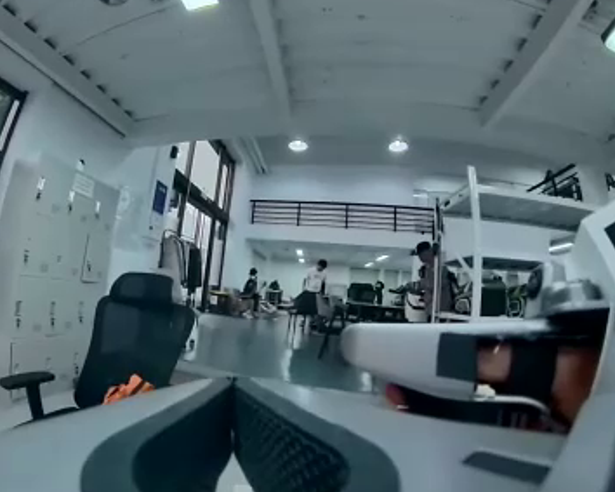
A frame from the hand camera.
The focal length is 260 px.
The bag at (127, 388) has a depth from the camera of 60 centimeters.
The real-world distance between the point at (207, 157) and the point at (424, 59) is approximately 444 centimeters.
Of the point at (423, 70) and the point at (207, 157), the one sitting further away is the point at (207, 157).
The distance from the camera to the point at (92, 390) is 78 centimeters.
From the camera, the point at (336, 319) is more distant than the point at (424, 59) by 147 centimeters.
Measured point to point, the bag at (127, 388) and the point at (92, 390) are 45 centimeters apart.
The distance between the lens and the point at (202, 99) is 229 centimeters.
